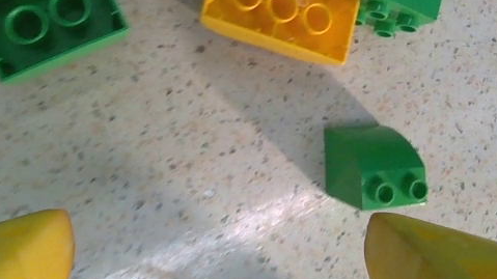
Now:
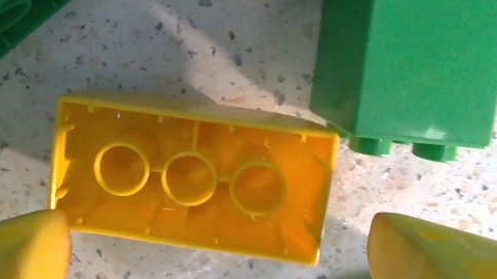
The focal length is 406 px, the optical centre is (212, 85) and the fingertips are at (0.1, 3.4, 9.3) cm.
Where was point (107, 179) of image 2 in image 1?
out of view
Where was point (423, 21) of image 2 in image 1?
out of view
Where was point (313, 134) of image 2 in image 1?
out of view
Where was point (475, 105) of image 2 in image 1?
out of view
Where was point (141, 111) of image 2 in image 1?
out of view
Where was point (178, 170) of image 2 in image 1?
[274, 0]
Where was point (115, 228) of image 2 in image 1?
[240, 24]
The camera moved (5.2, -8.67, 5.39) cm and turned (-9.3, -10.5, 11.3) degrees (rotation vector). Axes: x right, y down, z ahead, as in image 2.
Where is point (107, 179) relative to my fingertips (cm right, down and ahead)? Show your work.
Same point in image 1: out of view, so can't triangulate
Depth ~ 9.1 cm
Right of the camera = (x - centre x) * depth / focal length = (107 - 212) * 9.1 / 406 = -2.4 cm
Down from the camera = (y - centre y) * depth / focal length = (179 - 85) * 9.1 / 406 = 2.1 cm
From the fingertips = (right, down, depth) - fingertips = (-2.4, 2.1, 9.1) - (0.1, 3.4, 9.3) = (-2.5, -1.3, -0.2) cm
Between the fingers? maybe
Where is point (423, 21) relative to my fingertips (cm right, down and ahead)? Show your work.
Same point in image 1: out of view, so can't triangulate
Depth ~ 8.3 cm
Right of the camera = (x - centre x) * depth / focal length = (423 - 212) * 8.3 / 406 = 4.3 cm
Down from the camera = (y - centre y) * depth / focal length = (21 - 85) * 8.3 / 406 = -1.3 cm
From the fingertips = (right, down, depth) - fingertips = (4.3, -1.3, 8.3) - (0.1, 3.4, 9.3) = (4.2, -4.7, -1.0) cm
Between the fingers? no
